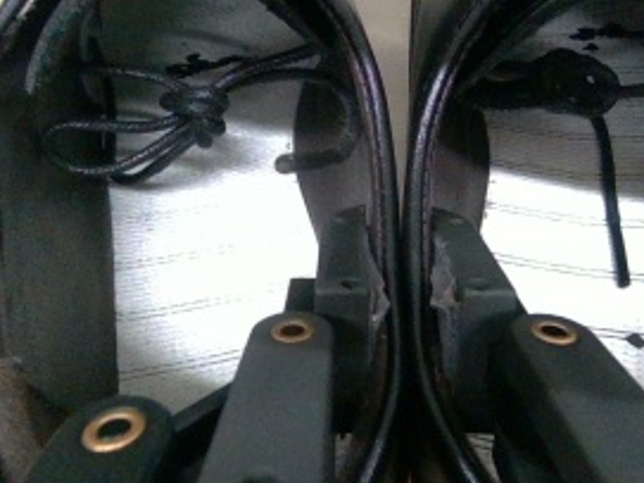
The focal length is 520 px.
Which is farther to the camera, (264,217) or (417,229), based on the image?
(264,217)

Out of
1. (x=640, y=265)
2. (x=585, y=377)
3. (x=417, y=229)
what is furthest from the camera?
(x=640, y=265)

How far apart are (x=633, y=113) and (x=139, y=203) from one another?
0.208 m

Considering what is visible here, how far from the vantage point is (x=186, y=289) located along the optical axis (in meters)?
0.203

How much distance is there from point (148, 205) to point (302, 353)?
0.165 metres

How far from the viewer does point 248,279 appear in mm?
203

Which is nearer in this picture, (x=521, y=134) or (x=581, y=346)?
(x=581, y=346)

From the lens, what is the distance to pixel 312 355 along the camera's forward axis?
68mm

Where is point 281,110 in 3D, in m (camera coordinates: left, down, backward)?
(0.017, -0.056, -0.219)

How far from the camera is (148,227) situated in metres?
0.212

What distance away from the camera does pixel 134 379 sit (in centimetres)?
19.1

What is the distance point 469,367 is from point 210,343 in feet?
0.441

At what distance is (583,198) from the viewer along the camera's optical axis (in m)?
0.204

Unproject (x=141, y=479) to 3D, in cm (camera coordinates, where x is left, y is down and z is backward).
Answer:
(1.8, 2.3, -5.2)

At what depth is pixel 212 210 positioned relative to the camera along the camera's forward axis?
21.3cm

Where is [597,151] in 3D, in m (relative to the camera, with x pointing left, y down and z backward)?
(-0.114, -0.037, -0.208)

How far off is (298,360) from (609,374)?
0.038 metres

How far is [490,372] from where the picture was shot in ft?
0.253

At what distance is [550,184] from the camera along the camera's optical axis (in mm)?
207

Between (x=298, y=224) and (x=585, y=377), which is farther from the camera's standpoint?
(x=298, y=224)

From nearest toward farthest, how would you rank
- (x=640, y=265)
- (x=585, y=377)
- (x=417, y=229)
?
(x=585, y=377) < (x=417, y=229) < (x=640, y=265)

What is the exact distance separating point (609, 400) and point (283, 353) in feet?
0.129
